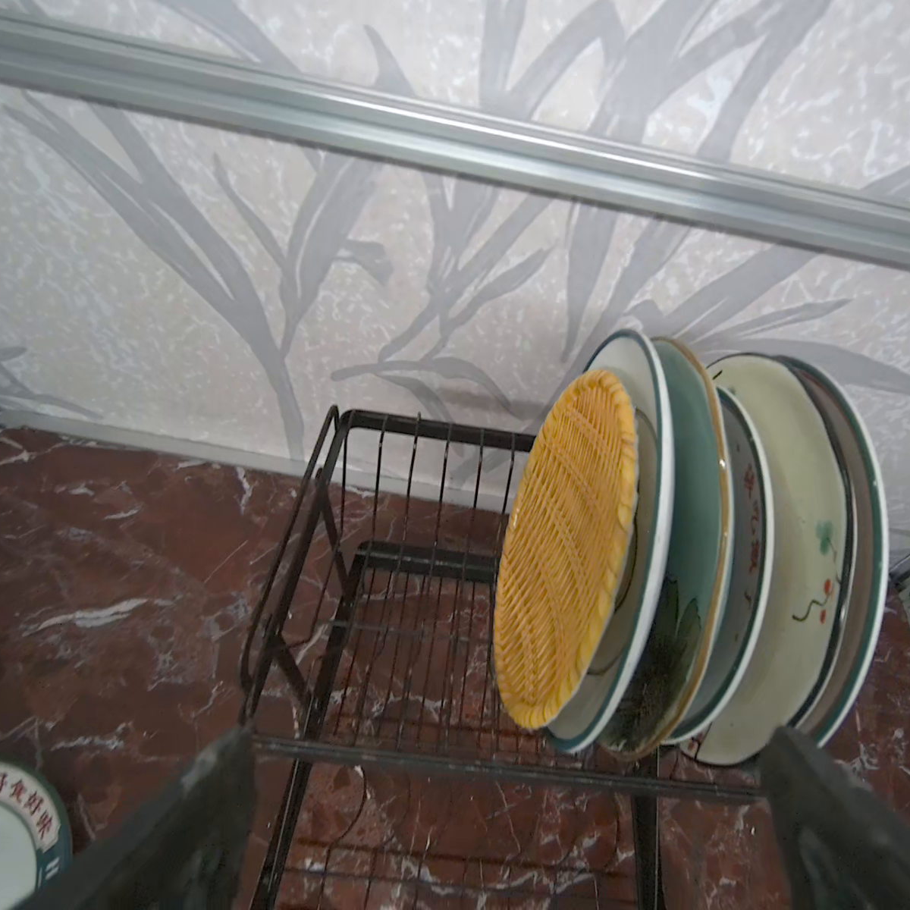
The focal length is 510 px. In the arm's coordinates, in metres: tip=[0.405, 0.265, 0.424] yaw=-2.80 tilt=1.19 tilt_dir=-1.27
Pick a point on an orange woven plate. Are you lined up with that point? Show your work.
Orange woven plate: at (572, 552)
Where the gripper would land, going straight down: (454, 900)
Offset right in the image ~ 0.043 m
Offset up in the image ~ 0.116 m
Image right, in the arm's axes = (cos(yaw), sin(yaw)) = (cos(-2.80), sin(-2.80)) = (-0.942, -0.335)
Image up, in the arm's axes = (-sin(yaw), cos(yaw)) = (0.335, -0.942)
Move = offset right * image right + offset up * image up = 0.043 * (-0.942, -0.335) + 0.116 * (0.335, -0.942) = (-0.002, -0.124) m
Goal = tip + move = (0.405, 0.265) + (-0.002, -0.124) = (0.403, 0.141) m
Length of the move = sqrt((-0.002)**2 + (-0.124)**2) = 0.124 m
Lined up (within 0.02 m)? 0.124 >= 0.02, so no
